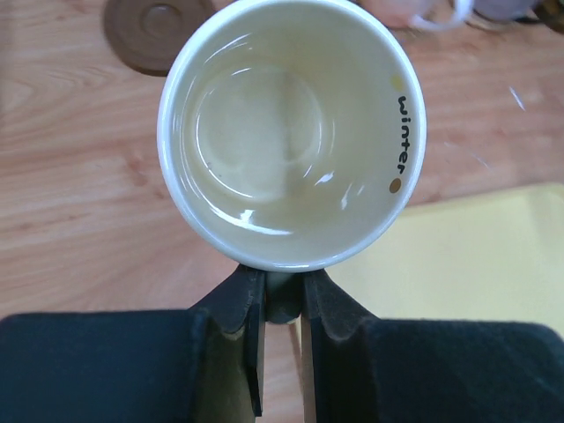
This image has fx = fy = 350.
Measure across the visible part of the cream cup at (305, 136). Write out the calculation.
Actual size ≈ 7.7 cm
Edges: (158, 136), (425, 136)
Apparent size = 425 - 158 = 267 px
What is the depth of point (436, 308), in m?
0.313
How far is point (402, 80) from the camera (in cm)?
10.3
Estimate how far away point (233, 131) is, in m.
0.137
